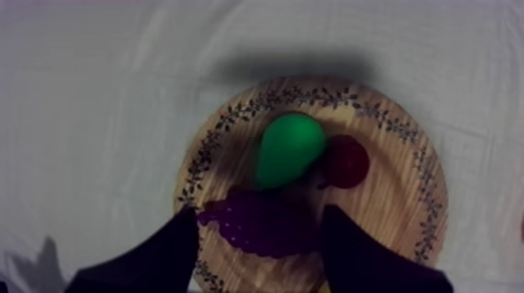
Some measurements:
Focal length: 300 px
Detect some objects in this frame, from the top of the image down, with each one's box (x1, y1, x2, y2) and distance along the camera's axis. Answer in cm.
round wooden plate: [175, 76, 447, 292], 30.2 cm
green pear: [256, 113, 326, 189], 27.1 cm
dark red fruit: [322, 135, 370, 189], 27.4 cm

